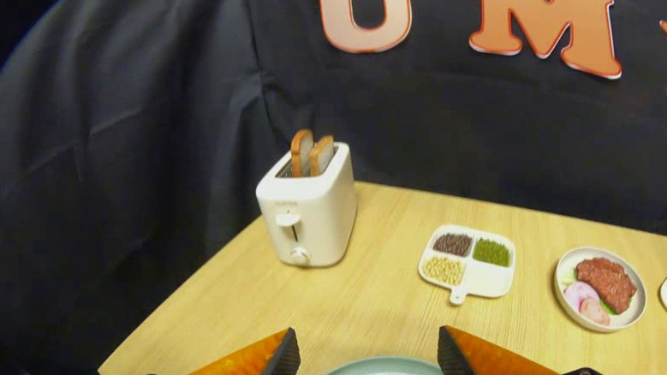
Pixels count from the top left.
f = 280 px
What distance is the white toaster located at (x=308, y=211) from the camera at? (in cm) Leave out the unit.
42.3
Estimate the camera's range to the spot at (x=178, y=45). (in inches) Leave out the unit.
26.6
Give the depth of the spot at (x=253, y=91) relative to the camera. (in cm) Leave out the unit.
89.7
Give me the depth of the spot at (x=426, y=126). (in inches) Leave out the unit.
27.3
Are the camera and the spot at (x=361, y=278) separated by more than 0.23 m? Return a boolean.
true
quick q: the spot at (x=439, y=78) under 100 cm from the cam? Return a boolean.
true
